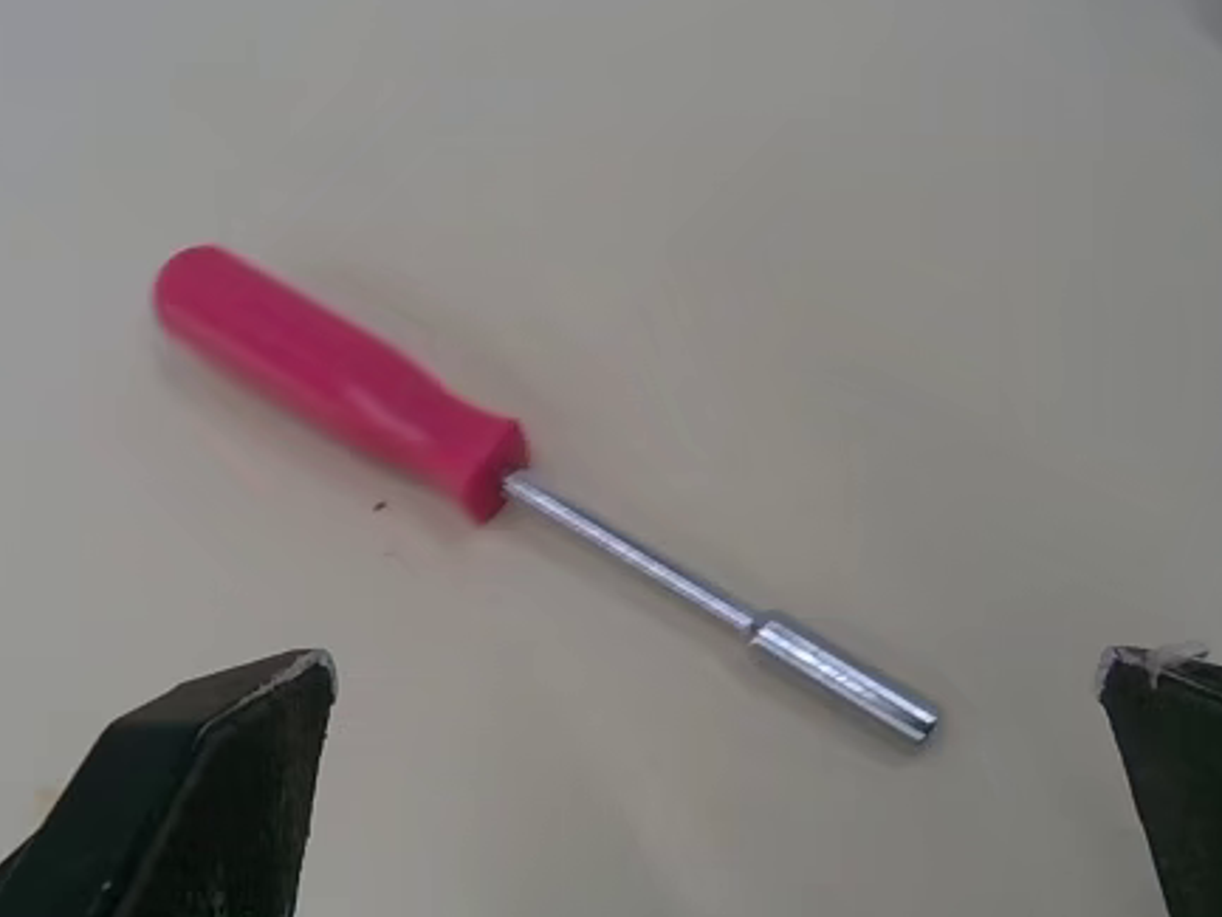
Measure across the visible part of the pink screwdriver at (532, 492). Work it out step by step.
Actual span: about 17.0 cm
Edge pixels: (161, 270), (928, 730)
Span in the image = sqrt((928 - 161)^2 + (730 - 270)^2) = 894 px
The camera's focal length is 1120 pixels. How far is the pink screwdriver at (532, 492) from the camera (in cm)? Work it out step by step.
Distance = focal length * actual span / span in the image = 1120 * 17.0 / 894 = 21.3 cm
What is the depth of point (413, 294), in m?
0.243
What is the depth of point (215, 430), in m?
0.232
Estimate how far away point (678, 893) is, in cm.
18.4
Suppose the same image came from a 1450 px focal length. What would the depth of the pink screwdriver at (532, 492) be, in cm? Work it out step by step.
Distance = focal length * actual span / span in the image = 1450 * 17.0 / 894 = 27.6 cm
